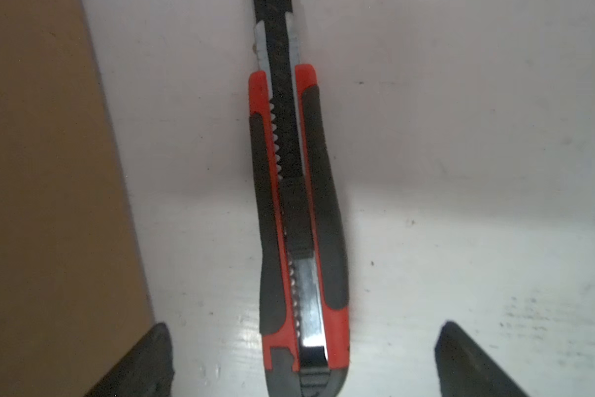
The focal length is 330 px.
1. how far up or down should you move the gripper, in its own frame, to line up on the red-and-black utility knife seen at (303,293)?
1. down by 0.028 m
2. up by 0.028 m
1
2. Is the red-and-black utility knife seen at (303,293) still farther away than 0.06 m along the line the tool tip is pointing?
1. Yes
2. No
2
